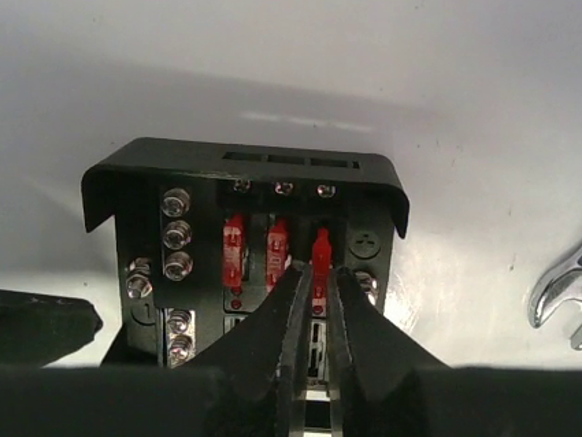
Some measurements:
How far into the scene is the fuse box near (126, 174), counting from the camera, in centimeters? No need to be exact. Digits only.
15
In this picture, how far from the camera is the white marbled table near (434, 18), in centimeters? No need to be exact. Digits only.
15
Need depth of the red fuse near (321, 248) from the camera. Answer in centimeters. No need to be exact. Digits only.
15
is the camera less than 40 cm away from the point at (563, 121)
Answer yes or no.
yes
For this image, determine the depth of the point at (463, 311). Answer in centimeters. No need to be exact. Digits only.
19
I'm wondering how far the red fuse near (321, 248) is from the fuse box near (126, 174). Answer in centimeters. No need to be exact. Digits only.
6
